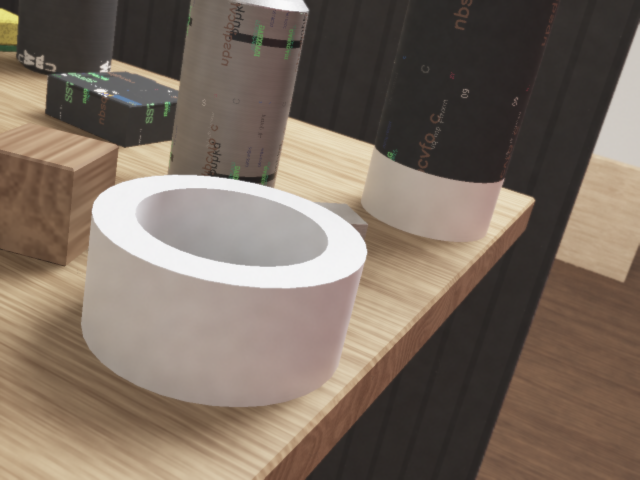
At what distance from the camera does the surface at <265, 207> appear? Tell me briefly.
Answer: The depth at the surface at <265, 207> is 32.7 centimetres.
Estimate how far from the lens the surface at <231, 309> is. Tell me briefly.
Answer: The surface at <231, 309> is at a depth of 24.5 centimetres.
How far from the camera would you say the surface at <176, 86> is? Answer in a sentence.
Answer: Along the camera's viewing axis, the surface at <176, 86> is 70.9 centimetres out.
